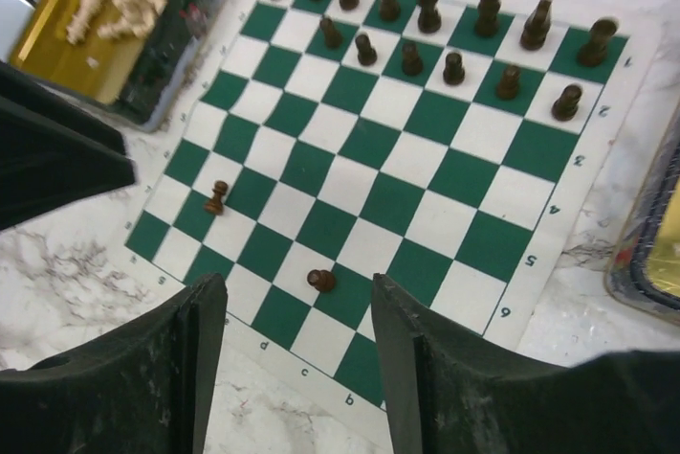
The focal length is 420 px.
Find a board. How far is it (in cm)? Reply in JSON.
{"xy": [400, 175], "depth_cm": 30.5}
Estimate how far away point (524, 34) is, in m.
0.285
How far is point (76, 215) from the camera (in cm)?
40.6
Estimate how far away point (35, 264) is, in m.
0.410
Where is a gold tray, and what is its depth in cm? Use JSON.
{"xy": [87, 67], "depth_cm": 44.3}
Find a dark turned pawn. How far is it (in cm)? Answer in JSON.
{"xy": [566, 105], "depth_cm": 26.4}
